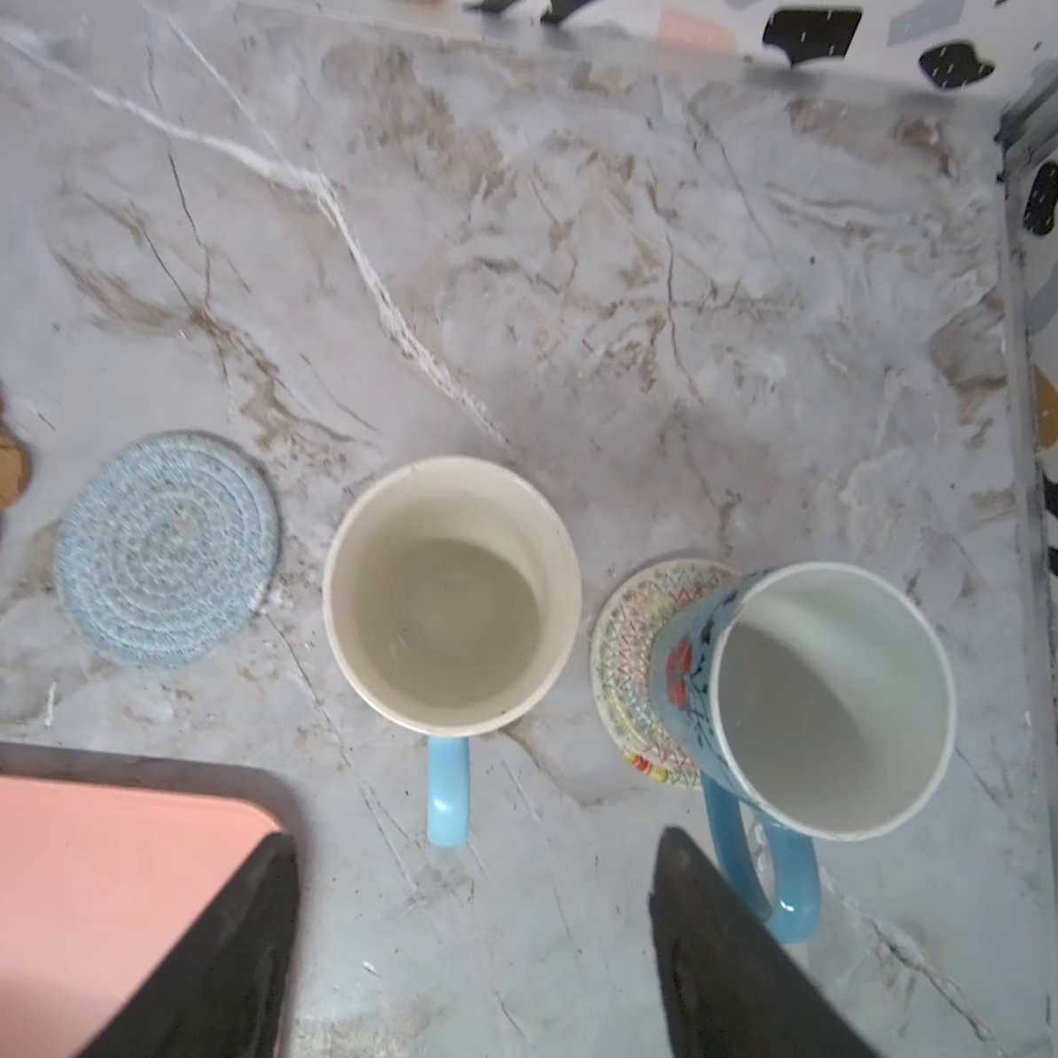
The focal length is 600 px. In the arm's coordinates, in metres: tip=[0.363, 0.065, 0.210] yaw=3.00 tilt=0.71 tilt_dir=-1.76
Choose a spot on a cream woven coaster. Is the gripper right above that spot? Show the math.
Cream woven coaster: at (626, 659)
Going straight down, the gripper lands at: (456, 773)
Gap right in the image ~ 0.085 m
Gap up in the image ~ 0.035 m
Image right, in the arm's axes = (cos(yaw), sin(yaw)) = (cos(3.00), sin(3.00)) = (-0.990, 0.141)
Image up, in the arm's axes = (-sin(yaw), cos(yaw)) = (-0.141, -0.990)
Move = gap right * image right + gap up * image up = 0.085 * (-0.990, 0.141) + 0.035 * (-0.141, -0.990) = (-0.089, -0.023) m
New position = tip + move = (0.363, 0.065) + (-0.089, -0.023) = (0.274, 0.042) m
Length of the move = sqrt((-0.089)**2 + (-0.023)**2) = 0.092 m
Lined up (within 0.02 m)? 0.092 >= 0.02, so no
